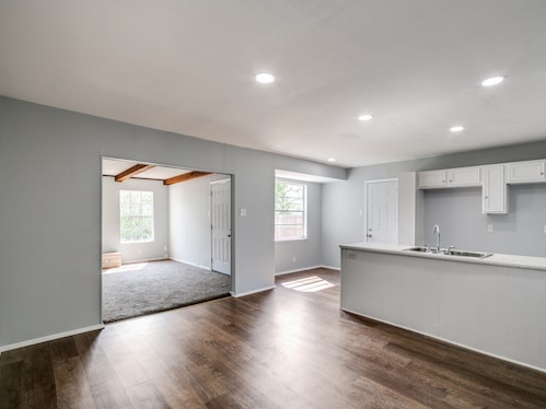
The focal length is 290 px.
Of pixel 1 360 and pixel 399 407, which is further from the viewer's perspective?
pixel 1 360

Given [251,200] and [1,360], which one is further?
[251,200]

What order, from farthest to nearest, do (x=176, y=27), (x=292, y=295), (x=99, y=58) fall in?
(x=292, y=295) → (x=99, y=58) → (x=176, y=27)

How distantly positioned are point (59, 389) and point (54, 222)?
1773 millimetres

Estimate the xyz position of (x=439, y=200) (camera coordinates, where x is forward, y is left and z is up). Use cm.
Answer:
(546, -323, 7)

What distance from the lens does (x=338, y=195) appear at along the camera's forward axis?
7284 millimetres

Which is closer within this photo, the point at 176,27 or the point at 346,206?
the point at 176,27

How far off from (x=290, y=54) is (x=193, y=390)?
266 centimetres

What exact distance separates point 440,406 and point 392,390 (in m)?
0.34

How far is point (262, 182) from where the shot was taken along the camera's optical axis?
17.6ft

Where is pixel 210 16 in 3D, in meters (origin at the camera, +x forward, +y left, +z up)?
(1.77, 0.35, 1.10)

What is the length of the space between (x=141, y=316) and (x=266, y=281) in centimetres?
211

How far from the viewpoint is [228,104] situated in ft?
10.3

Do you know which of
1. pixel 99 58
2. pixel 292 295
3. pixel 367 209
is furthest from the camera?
pixel 367 209

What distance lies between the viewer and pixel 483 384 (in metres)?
2.24

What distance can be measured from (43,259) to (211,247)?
12.8ft

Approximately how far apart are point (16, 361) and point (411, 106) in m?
4.61

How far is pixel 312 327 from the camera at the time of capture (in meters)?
3.53

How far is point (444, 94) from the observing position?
106 inches

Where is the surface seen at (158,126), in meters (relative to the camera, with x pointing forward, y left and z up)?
(4.03, 1.49, 1.03)

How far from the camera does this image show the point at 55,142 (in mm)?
3460

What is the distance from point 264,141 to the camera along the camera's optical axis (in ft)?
15.3

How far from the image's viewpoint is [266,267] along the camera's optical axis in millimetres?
5404
